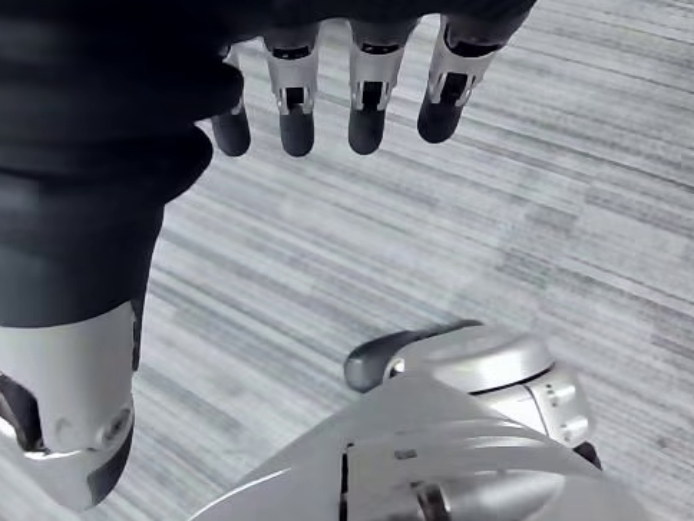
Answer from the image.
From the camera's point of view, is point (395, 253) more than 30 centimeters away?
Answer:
yes
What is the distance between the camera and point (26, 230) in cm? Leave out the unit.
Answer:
6.7
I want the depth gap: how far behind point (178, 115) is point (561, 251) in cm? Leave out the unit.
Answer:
49.9
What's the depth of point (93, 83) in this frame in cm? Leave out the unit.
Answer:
5.6
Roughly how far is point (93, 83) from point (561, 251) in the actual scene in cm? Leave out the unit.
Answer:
59.0
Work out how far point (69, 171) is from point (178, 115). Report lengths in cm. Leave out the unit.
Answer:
1.9
